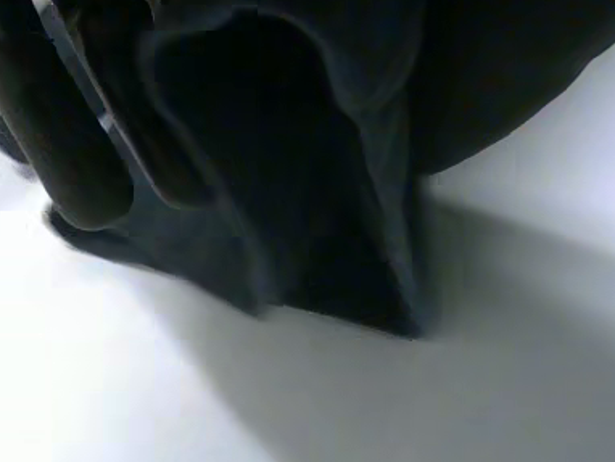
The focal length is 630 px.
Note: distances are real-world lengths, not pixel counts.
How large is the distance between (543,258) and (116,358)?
196mm

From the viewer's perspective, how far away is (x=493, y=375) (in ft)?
0.735

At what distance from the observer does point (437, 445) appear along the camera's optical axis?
22.1 cm

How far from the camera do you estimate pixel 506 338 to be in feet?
0.749

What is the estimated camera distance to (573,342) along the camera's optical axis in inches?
8.58

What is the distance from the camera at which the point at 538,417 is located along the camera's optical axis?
21.1 cm

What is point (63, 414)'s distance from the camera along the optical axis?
29.6cm

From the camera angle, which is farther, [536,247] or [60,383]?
[60,383]

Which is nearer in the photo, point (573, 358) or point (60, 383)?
point (573, 358)

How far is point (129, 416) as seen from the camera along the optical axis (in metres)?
0.280

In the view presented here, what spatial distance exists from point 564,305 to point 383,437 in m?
0.078

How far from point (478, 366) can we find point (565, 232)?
2.33 inches

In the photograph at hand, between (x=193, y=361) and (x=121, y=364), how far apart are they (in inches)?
1.65

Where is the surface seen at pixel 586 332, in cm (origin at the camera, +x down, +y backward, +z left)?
(3.4, -21.8, -9.3)

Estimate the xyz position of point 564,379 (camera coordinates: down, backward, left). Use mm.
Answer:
(48, -213, -83)

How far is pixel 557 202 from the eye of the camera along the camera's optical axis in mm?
246

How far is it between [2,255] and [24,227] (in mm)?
22

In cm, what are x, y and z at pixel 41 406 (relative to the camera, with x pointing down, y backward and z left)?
(8.7, -30.5, 13.2)

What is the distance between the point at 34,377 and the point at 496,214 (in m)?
0.238

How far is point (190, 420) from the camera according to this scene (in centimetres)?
26.6
